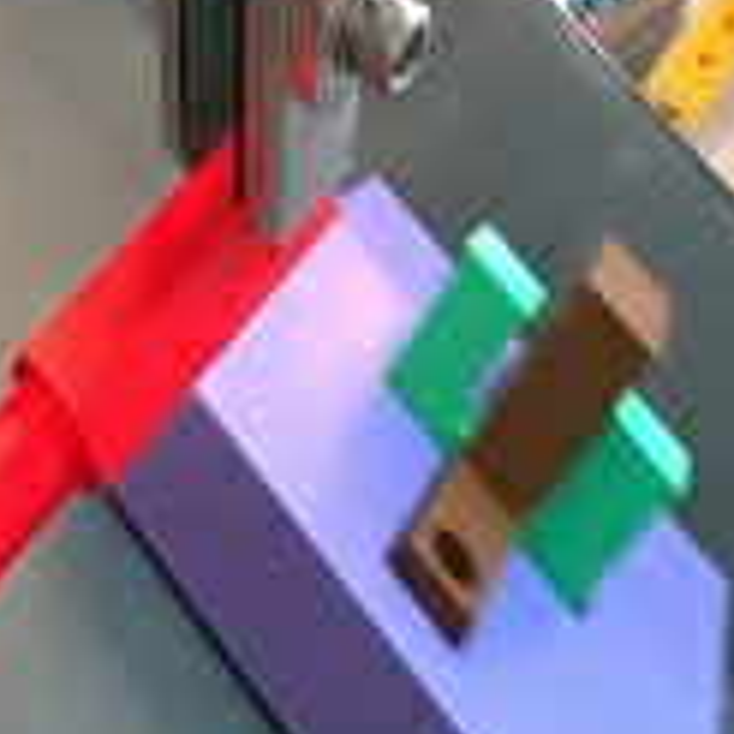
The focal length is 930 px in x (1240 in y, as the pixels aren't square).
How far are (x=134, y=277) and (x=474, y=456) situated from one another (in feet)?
0.755

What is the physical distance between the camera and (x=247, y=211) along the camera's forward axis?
15.3cm

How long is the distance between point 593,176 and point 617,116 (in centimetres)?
2.8

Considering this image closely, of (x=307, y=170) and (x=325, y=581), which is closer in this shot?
(x=307, y=170)

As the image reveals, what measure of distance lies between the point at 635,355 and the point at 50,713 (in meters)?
0.211

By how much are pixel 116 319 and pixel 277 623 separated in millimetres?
176

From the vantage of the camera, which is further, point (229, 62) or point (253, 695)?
point (253, 695)

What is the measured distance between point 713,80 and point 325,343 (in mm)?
321

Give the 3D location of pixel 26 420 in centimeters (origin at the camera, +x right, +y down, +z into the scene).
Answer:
(-5.1, 0.6, 13.5)

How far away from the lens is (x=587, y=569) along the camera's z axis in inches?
14.66

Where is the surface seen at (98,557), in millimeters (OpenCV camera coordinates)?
(-91, 49, 307)

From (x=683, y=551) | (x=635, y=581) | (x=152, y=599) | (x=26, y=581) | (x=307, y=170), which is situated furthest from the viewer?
(x=683, y=551)

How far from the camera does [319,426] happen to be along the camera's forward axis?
1.097 ft

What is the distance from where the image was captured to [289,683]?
31.1cm

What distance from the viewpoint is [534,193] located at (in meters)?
0.566

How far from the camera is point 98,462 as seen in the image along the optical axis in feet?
0.465

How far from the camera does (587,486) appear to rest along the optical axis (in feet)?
1.200

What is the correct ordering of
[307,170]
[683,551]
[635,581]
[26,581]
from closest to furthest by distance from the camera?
[307,170]
[26,581]
[635,581]
[683,551]

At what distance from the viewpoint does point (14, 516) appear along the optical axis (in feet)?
0.431

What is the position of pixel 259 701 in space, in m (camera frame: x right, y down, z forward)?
(-0.037, 0.086, 0.321)

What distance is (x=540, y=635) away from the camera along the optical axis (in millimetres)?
352

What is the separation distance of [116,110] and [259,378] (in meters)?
0.211

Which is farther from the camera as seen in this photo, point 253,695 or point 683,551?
point 683,551
